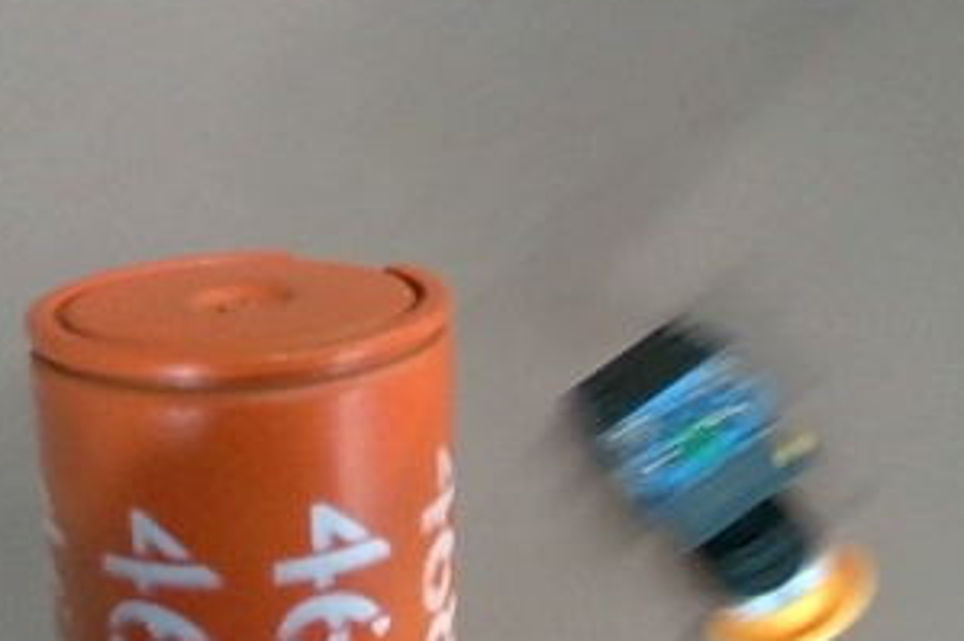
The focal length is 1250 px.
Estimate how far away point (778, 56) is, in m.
0.301
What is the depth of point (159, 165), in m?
0.277
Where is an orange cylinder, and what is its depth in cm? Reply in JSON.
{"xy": [243, 410], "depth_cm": 11.0}
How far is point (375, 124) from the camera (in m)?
0.285
